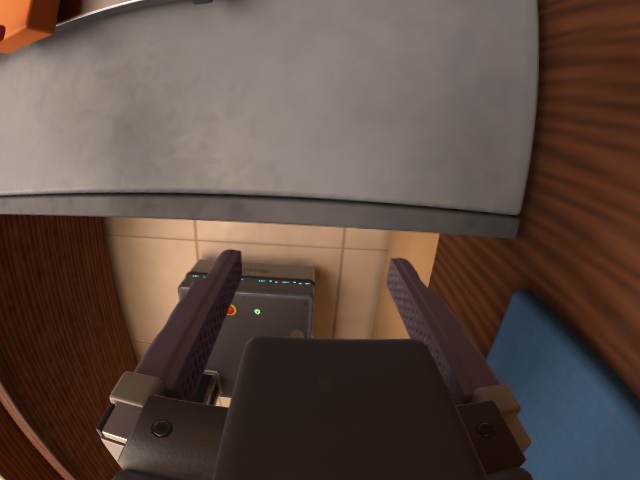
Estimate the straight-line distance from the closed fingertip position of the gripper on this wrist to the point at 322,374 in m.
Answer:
0.13

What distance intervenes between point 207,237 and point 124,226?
40.4 centimetres

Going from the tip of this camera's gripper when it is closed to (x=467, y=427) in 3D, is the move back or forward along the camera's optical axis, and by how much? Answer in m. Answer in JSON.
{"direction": "back", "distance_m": 0.115}

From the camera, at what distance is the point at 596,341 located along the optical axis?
20.2cm

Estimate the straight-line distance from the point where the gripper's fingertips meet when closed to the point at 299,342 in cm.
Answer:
12.1

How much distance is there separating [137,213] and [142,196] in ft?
0.07

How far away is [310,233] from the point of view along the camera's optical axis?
1202mm

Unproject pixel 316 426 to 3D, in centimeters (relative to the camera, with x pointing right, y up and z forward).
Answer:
(0.0, -2.2, 3.2)

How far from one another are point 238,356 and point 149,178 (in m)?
0.95

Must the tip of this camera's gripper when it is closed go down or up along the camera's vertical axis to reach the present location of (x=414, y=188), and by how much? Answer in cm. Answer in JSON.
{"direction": "up", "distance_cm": 7.1}

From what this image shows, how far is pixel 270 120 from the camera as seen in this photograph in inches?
11.42

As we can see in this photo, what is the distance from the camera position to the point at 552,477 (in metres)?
0.18

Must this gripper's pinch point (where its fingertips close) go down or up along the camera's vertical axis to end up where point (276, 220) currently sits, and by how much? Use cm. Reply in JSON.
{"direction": "up", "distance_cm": 3.6}

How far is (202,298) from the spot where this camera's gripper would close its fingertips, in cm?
7.1

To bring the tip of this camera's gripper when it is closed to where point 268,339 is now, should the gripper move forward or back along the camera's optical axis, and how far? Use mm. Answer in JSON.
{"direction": "back", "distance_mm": 121}

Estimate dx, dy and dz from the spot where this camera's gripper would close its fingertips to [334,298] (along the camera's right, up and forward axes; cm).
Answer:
(6.5, -23.6, 114.1)

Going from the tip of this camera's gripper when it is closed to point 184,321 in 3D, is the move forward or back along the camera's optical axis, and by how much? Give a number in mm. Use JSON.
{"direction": "back", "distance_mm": 70}

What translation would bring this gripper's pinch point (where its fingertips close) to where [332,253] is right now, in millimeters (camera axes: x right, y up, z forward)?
(52, -39, 1066)

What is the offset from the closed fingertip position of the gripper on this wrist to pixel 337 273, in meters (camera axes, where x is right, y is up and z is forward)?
(0.074, -0.123, 1.099)

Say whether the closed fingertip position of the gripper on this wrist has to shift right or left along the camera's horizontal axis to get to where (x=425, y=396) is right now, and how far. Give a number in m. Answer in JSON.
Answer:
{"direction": "right", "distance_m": 0.017}
